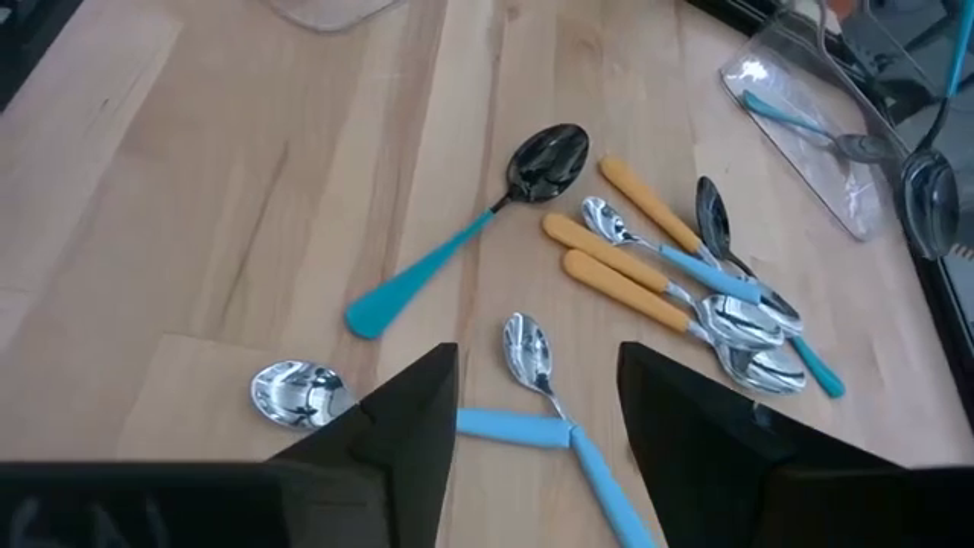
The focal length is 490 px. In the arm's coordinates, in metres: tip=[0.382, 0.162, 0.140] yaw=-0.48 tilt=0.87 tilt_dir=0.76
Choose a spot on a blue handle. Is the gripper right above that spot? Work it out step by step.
Blue handle: at (509, 426)
Where the gripper would land: (400, 441)
Gap right in the picture ≈ 0.054 m
Gap up in the picture ≈ 0.009 m
Picture right, in the arm's axes = (cos(yaw), sin(yaw)) = (cos(-0.48), sin(-0.48)) = (0.887, -0.462)
Picture up, in the arm's axes = (-sin(yaw), cos(yaw)) = (0.462, 0.887)
Move = gap right * picture right + gap up * picture up = 0.054 * (0.887, -0.462) + 0.009 * (0.462, 0.887) = (0.052, -0.017) m
Target = tip + move = (0.382, 0.162) + (0.052, -0.017) = (0.434, 0.145) m
Distance to move = sqrt(0.052^2 + (-0.017)^2) = 0.055 m
Lined up (within 0.02 m)? 0.055 >= 0.02, so no
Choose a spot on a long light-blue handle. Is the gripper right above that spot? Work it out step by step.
Long light-blue handle: at (716, 279)
Where the gripper would land: (400, 441)
Gap right in the picture ≈ 0.221 m
Gap up in the picture ≈ 0.122 m
Picture right, in the arm's axes = (cos(yaw), sin(yaw)) = (cos(-0.48), sin(-0.48)) = (0.887, -0.462)
Picture up, in the arm's axes = (-sin(yaw), cos(yaw)) = (0.462, 0.887)
Move = gap right * picture right + gap up * picture up = 0.221 * (0.887, -0.462) + 0.122 * (0.462, 0.887) = (0.252, 0.006) m
Target = tip + move = (0.382, 0.162) + (0.252, 0.006) = (0.634, 0.168) m
Distance to move = sqrt(0.252^2 + 0.006^2) = 0.252 m
Lined up (within 0.02 m)? 0.252 >= 0.02, so no
